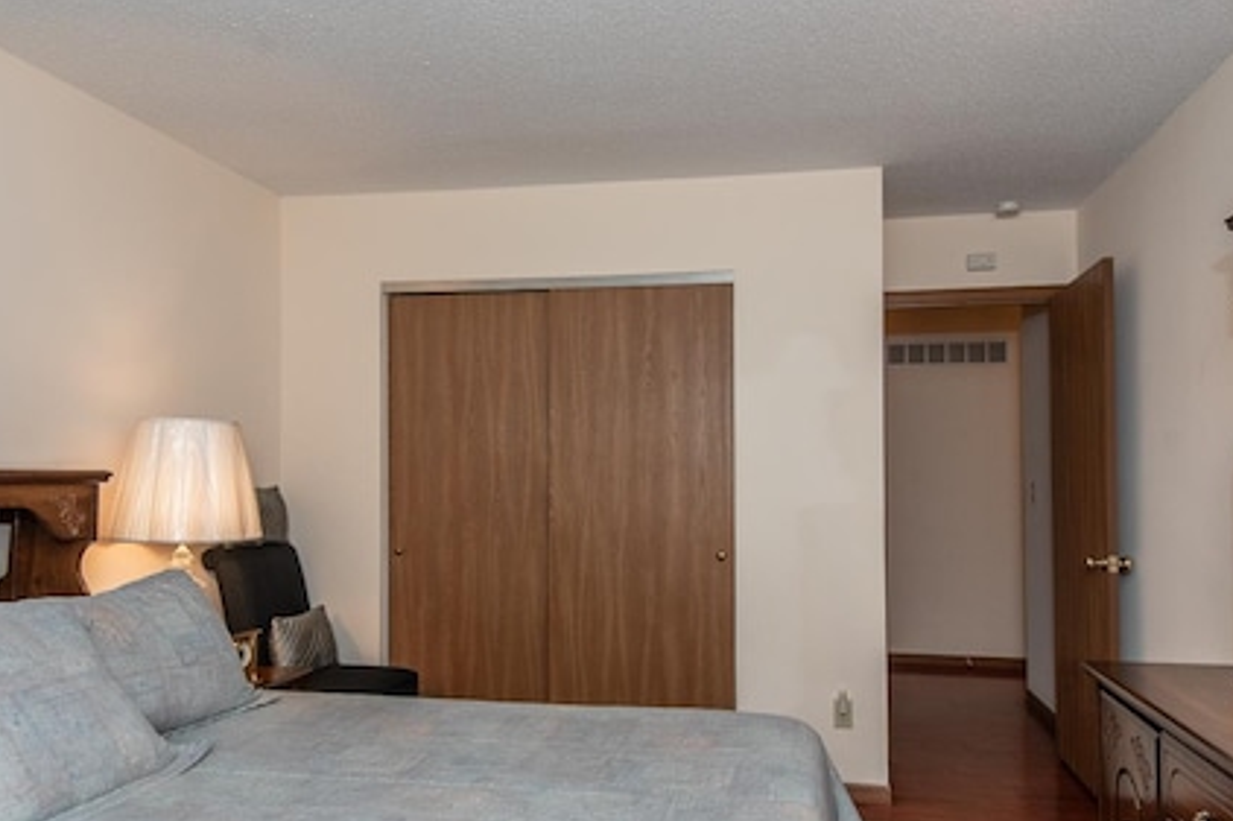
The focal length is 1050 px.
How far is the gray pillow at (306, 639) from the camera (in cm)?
392.4
